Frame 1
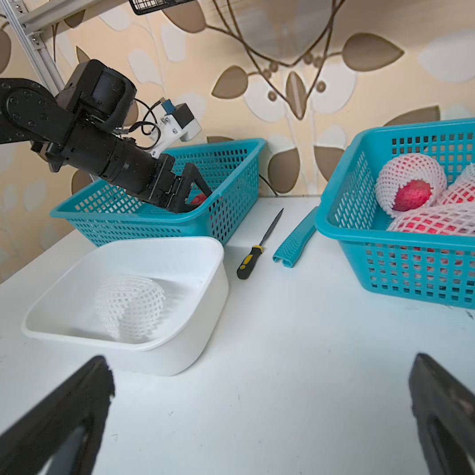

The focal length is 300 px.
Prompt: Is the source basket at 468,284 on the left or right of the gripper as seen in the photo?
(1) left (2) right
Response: 2

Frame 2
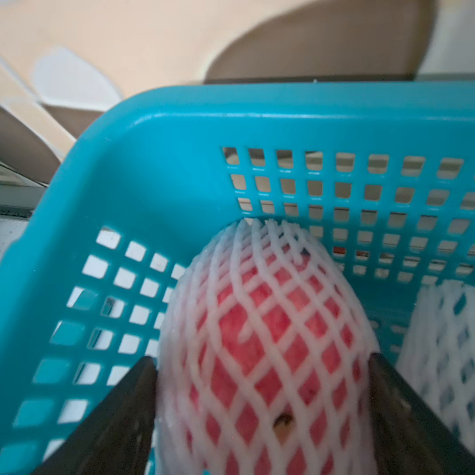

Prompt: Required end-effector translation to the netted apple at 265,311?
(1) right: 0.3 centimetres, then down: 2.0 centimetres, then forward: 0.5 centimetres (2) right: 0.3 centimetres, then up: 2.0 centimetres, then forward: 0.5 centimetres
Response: 2

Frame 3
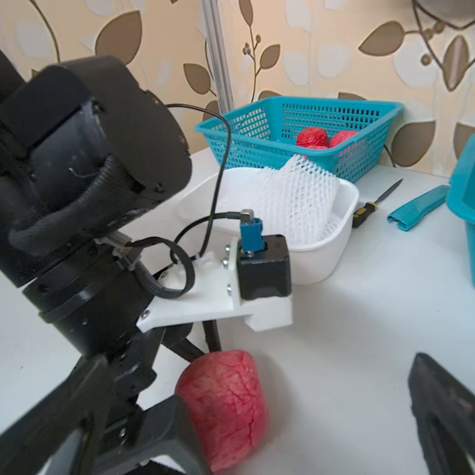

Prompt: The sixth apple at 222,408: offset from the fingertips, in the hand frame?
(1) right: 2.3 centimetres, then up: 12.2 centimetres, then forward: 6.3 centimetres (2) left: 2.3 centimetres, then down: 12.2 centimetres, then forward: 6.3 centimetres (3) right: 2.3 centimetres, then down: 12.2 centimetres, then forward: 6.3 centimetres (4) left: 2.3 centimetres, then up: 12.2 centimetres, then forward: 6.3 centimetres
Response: 2

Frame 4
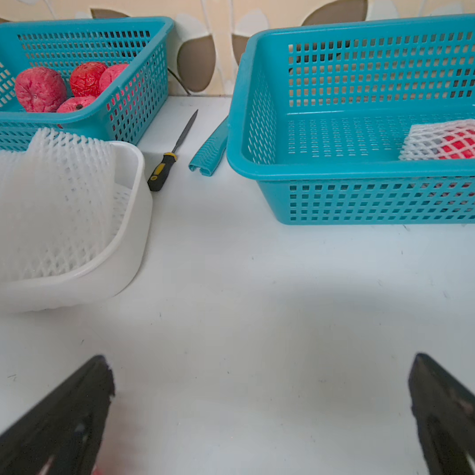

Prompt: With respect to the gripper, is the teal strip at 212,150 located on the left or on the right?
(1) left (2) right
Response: 1

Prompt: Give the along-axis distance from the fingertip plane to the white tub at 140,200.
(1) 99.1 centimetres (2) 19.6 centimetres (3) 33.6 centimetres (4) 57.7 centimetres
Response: 2

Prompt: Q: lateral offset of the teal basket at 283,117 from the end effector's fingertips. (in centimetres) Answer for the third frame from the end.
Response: Right: 0.8 centimetres.

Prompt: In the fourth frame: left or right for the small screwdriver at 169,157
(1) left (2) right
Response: 1

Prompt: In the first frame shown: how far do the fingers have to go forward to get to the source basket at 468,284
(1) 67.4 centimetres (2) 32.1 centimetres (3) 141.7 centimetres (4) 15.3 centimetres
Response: 4

